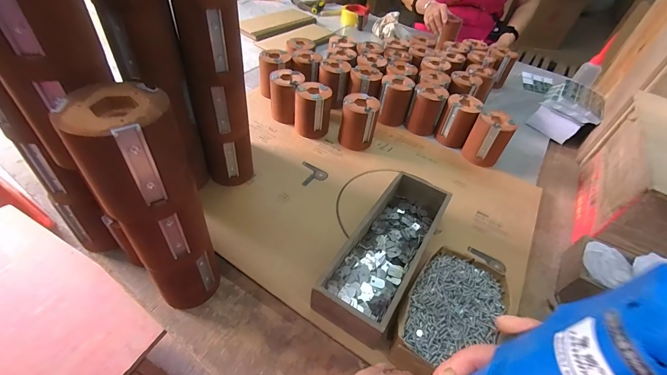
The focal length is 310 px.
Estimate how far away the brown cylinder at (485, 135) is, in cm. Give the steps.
Opposite edges: (503, 112), (472, 163)
Physical size ≈ 13.4 cm
Size in pixels = √((503 − 472)² + (163 − 112)²) = 60 px
Distance from the camera = focal length × physical size / size in pixels = 310 × 13.4 / 60 = 69.2 cm
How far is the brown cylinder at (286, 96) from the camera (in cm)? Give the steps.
Opposite edges: (290, 69), (277, 121)
Physical size ≈ 12.6 cm
Size in pixels = √((290 − 277)² + (121 − 69)²) = 54 px
Distance from the camera = focal length × physical size / size in pixels = 310 × 12.6 / 54 = 72.3 cm
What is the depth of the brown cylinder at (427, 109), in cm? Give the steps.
Opposite edges: (435, 84), (415, 134)
Physical size ≈ 12.9 cm
Size in pixels = √((435 − 415)² + (134 − 84)²) = 54 px
Distance from the camera = focal length × physical size / size in pixels = 310 × 12.9 / 54 = 74.1 cm
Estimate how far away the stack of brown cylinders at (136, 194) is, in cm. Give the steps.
Opposite edges: (89, 85), (214, 294)
Physical size ≈ 26.8 cm
Size in pixels = √((214 − 89)² + (294 − 85)²) = 244 px
Distance from the camera = focal length × physical size / size in pixels = 310 × 26.8 / 244 = 34.0 cm
